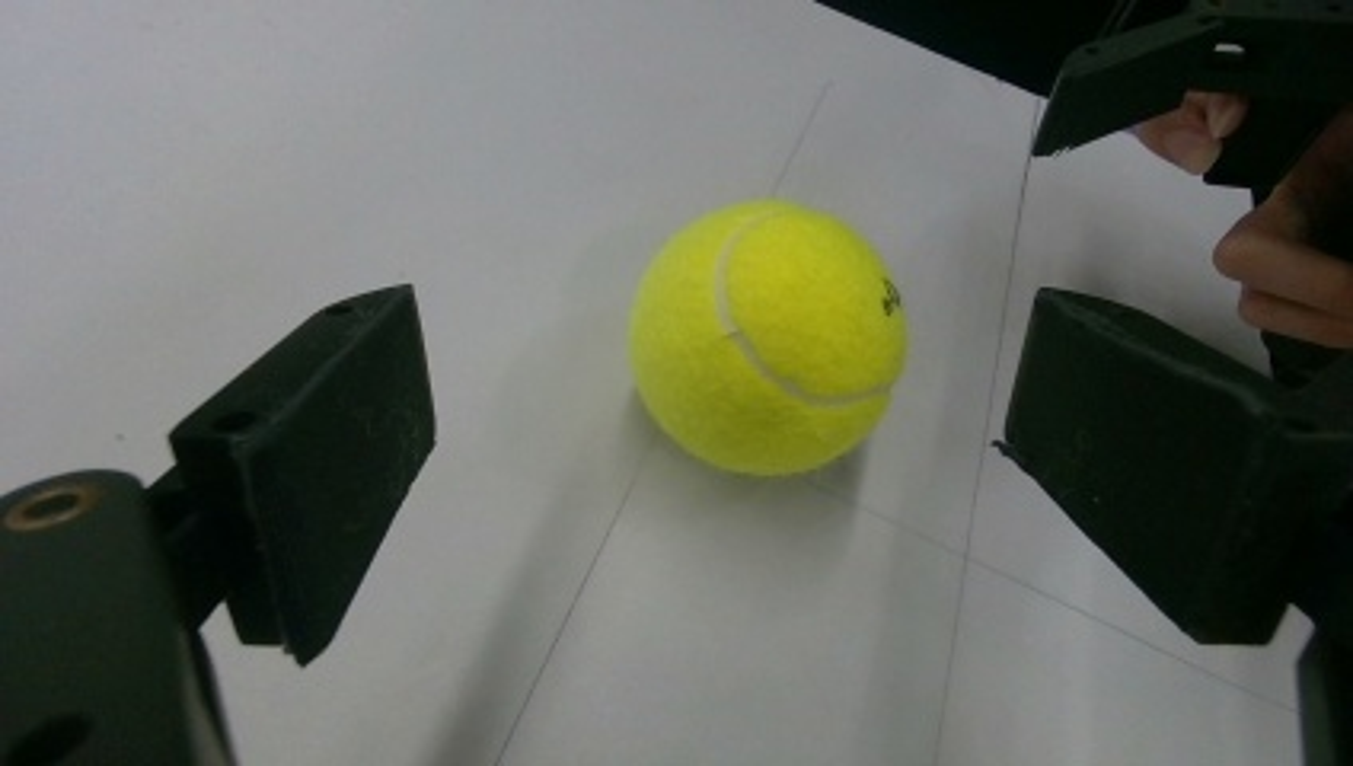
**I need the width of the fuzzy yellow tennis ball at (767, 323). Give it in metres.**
0.062 metres

